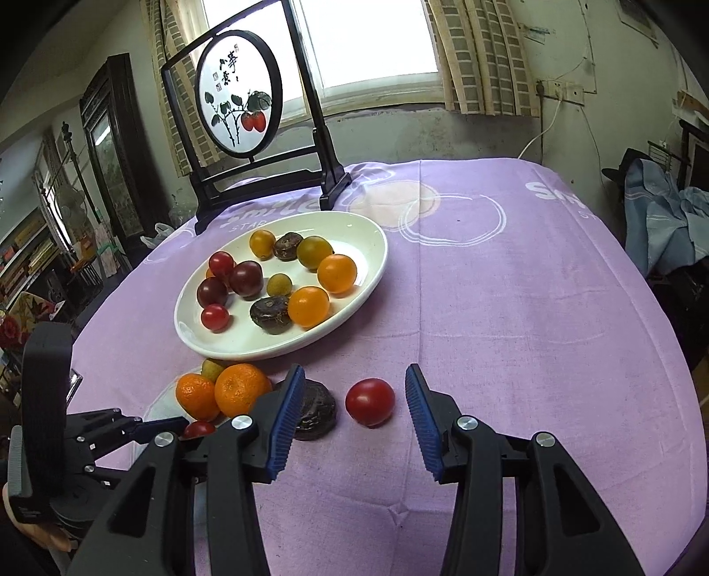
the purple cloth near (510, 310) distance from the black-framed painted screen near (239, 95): 22.7 inches.
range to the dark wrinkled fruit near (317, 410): 6.6 inches.
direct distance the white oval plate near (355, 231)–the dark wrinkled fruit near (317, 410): 9.3 inches.
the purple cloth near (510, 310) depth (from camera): 8.3 inches.
